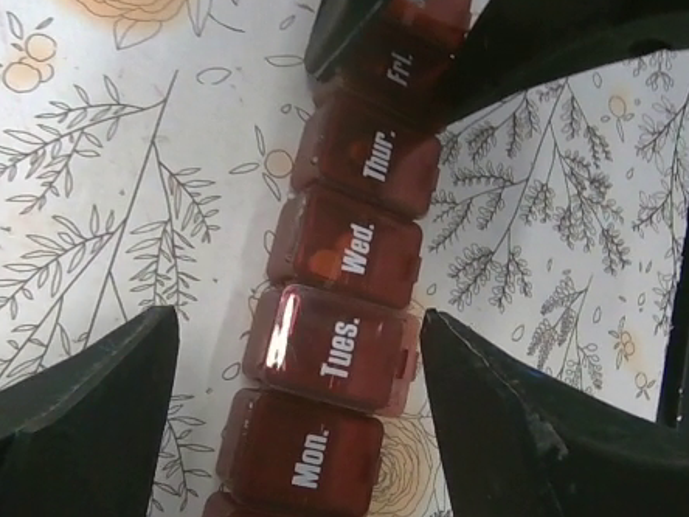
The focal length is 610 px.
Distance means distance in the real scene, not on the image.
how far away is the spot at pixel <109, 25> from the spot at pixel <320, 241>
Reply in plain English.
I'd say 90 millimetres.
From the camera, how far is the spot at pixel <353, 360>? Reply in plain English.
Estimated at 158 millimetres.
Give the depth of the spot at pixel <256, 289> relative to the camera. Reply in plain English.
About 180 millimetres.
